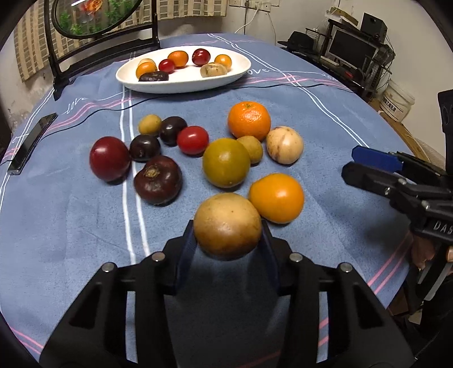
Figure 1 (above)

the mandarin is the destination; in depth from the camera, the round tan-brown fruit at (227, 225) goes farther
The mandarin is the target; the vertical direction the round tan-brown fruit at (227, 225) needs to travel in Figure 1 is up.
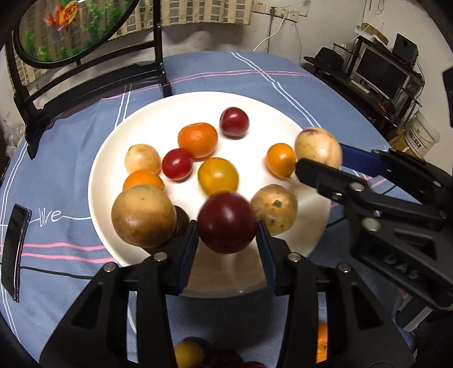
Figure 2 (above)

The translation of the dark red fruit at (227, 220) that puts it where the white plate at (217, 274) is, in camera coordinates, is 0.01 m to the left, 0.05 m down and 0.02 m forward.
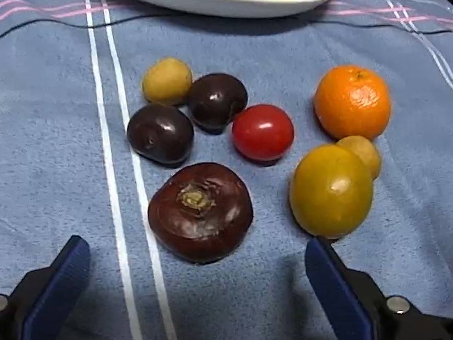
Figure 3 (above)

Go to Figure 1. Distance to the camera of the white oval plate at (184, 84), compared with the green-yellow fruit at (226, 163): farther.
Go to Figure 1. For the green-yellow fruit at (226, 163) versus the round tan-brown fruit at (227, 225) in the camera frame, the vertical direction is up.
